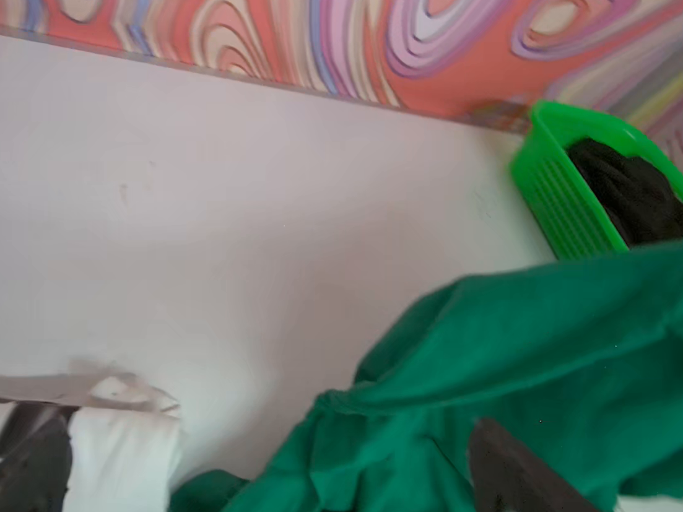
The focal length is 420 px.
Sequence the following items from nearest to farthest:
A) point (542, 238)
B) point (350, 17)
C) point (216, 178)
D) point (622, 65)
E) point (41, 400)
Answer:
point (41, 400)
point (216, 178)
point (350, 17)
point (542, 238)
point (622, 65)

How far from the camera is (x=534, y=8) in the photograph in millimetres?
649

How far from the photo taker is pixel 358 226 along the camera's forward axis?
1.694 ft

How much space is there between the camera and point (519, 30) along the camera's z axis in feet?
2.212

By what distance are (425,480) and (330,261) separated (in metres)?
0.211

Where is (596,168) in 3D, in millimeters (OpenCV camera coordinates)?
(363, -125, 677)

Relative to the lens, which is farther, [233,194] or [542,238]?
[542,238]

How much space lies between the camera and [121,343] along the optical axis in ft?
1.071

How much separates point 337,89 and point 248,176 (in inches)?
10.72

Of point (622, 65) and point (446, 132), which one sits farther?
point (622, 65)

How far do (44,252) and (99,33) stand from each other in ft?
1.038

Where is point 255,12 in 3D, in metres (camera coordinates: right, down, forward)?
(-0.117, -0.308, 0.523)

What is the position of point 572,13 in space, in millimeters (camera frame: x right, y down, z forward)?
(344, -350, 676)

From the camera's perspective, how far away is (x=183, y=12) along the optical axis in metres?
0.492

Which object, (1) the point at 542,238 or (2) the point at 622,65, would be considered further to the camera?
(2) the point at 622,65

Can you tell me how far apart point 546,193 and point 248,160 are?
0.437m

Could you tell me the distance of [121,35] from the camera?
489 mm

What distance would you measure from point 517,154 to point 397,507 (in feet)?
1.793

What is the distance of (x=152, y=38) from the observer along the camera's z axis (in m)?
0.506

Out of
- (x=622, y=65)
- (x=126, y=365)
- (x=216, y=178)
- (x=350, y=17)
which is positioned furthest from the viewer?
(x=622, y=65)

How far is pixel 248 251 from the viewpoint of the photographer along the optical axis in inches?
16.80

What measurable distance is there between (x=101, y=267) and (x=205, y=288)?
9.6cm

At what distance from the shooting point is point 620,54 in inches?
30.32
